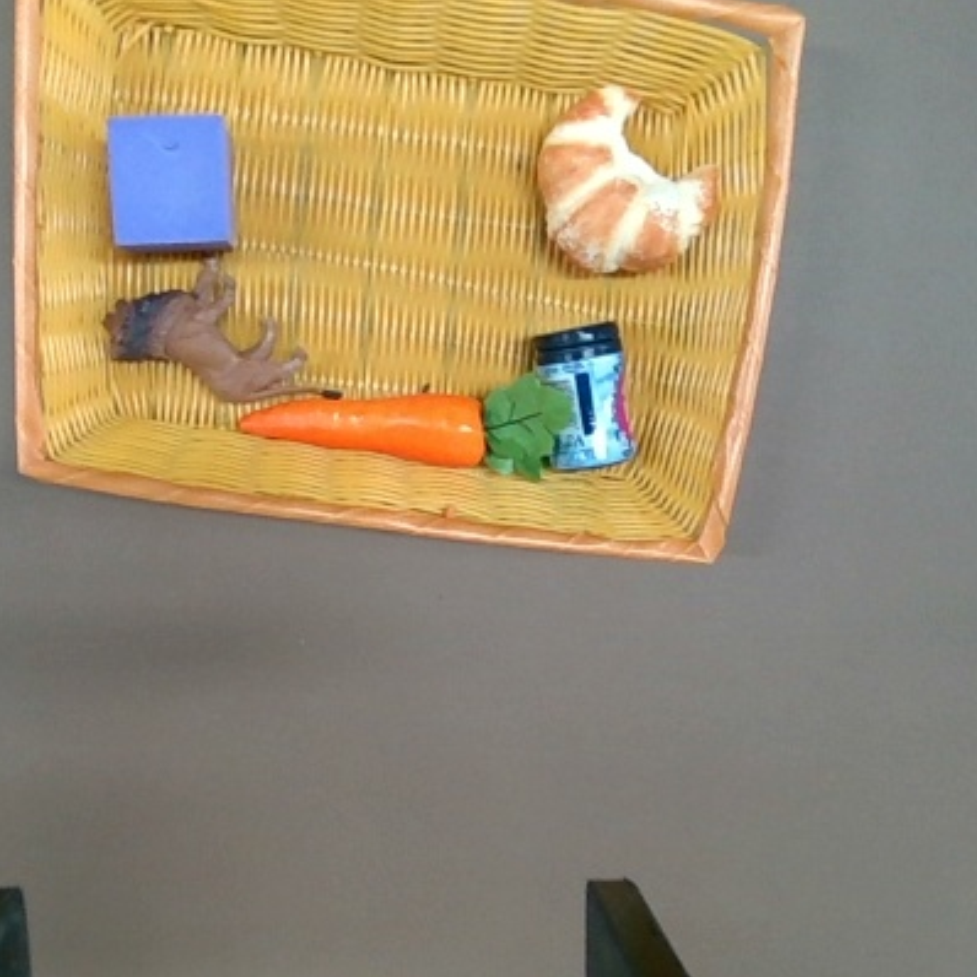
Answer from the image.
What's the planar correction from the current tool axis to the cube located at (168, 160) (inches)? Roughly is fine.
left 4 inches; up 9 inches

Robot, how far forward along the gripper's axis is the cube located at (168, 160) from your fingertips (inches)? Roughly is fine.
~14 inches

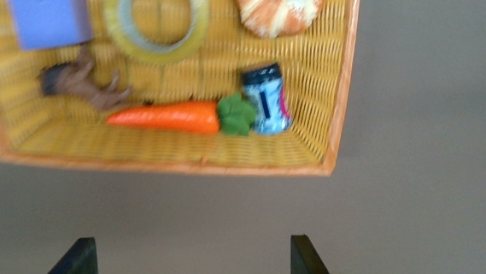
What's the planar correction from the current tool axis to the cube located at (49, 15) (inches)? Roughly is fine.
left 6 inches; up 6 inches

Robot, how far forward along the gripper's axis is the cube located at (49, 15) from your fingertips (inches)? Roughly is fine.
~7 inches

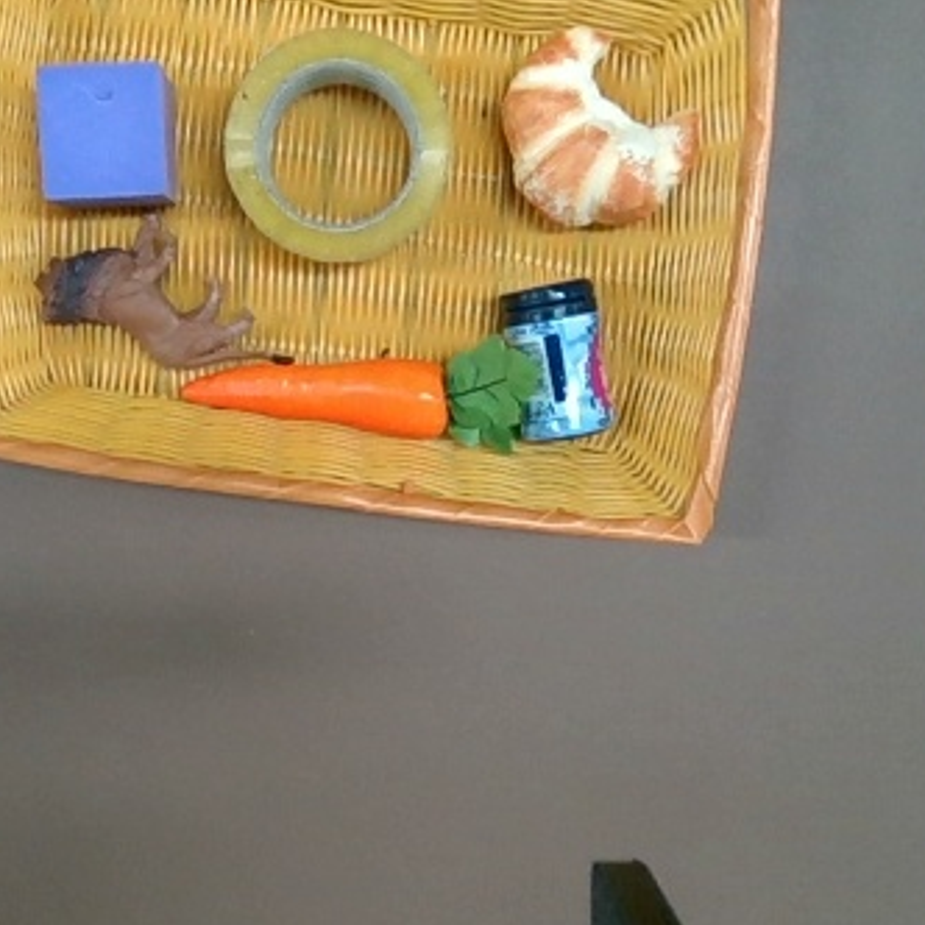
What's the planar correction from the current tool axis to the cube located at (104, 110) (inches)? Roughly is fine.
left 4 inches; up 8 inches

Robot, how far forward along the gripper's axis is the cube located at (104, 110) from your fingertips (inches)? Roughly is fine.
~15 inches

